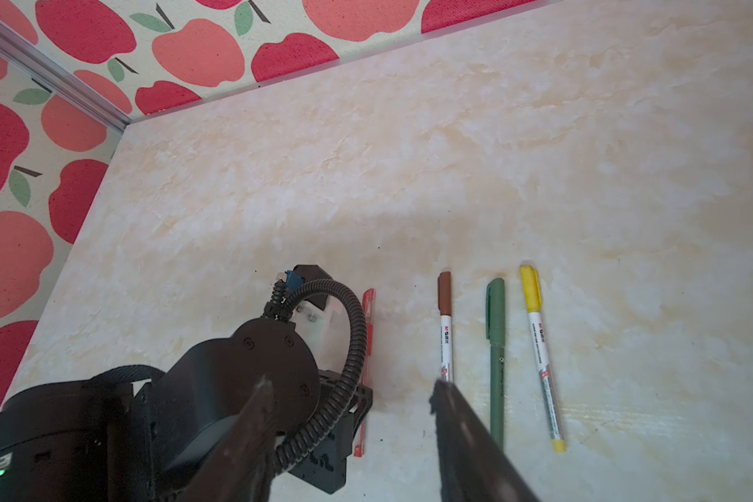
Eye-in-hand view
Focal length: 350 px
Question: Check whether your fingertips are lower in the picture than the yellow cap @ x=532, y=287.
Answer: Yes.

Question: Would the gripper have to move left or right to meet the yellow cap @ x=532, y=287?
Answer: I'd say right.

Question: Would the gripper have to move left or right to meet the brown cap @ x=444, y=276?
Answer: I'd say right.

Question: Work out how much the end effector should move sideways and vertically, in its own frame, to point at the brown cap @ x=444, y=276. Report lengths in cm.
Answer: It's 9.8 centimetres right and 14.3 centimetres down.

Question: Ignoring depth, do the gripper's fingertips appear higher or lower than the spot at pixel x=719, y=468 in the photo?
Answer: The gripper's fingertips are higher in the photo.

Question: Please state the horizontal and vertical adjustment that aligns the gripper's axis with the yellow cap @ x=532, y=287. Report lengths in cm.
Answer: Shift 16.9 centimetres right and 12.8 centimetres down.

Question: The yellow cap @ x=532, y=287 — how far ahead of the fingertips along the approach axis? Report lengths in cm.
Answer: It's 19.6 centimetres.

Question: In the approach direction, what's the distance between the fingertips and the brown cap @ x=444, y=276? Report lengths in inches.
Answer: The brown cap @ x=444, y=276 is 9.1 inches ahead.

